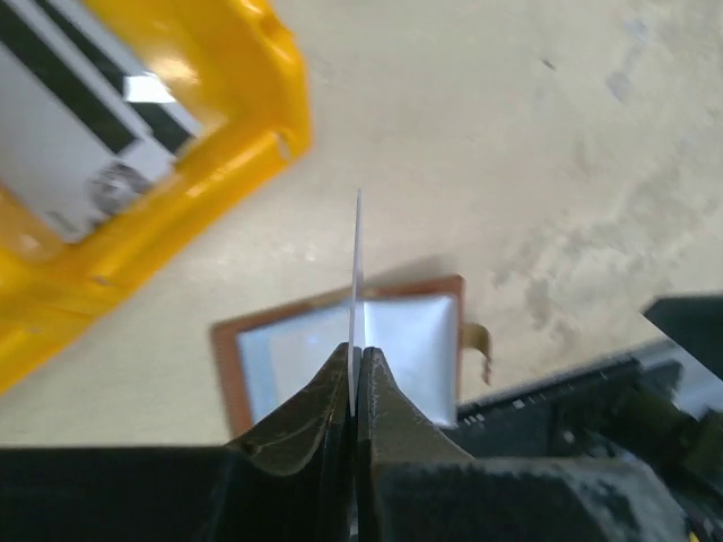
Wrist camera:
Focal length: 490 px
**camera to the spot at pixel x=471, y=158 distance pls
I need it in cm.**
Estimated at 31.2 centimetres.

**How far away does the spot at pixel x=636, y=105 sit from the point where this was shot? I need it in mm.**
Roughly 369 millimetres.

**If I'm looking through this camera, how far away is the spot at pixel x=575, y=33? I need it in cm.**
Approximately 31.8 centimetres.

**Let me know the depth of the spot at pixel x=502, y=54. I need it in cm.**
It's roughly 29.7 centimetres from the lens.

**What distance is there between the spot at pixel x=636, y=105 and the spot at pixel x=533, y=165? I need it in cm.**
Around 11.3 centimetres, point to point.

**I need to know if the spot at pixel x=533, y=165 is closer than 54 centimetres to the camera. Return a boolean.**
True

